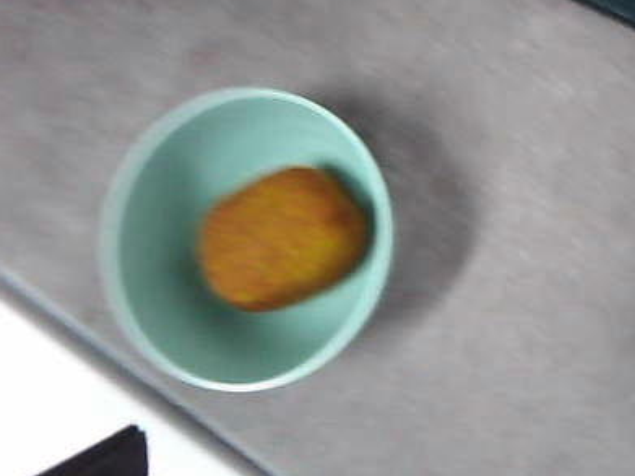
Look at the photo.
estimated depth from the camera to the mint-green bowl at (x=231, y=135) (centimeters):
31.7
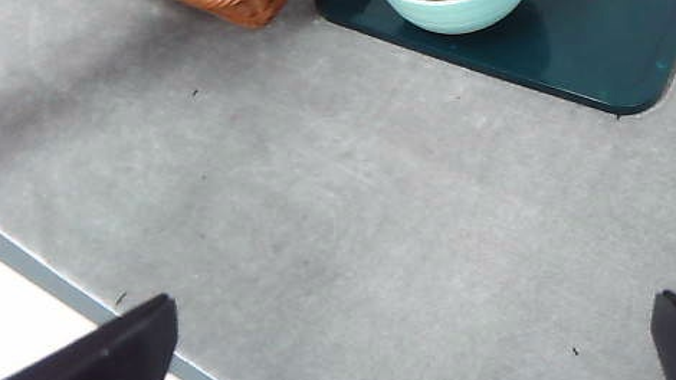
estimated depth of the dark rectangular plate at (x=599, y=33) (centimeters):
43.7
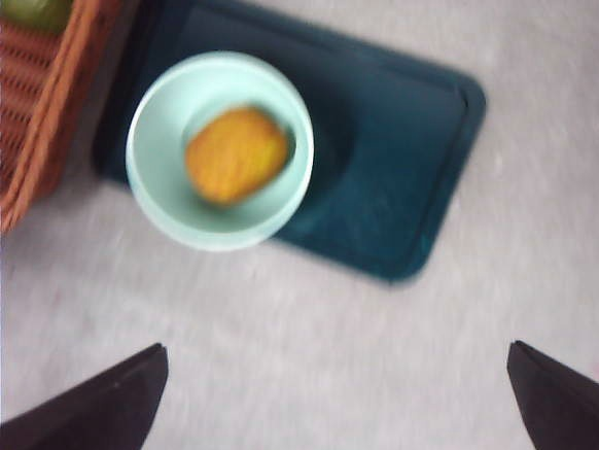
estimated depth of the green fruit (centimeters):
31.3
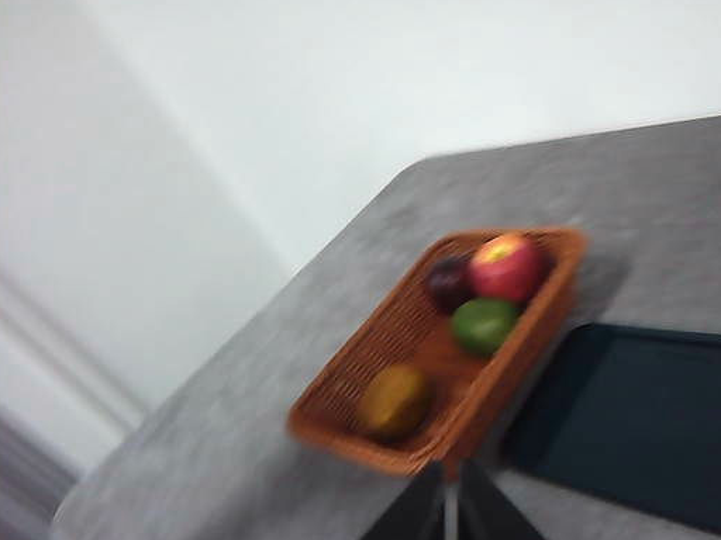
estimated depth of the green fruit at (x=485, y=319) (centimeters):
56.0
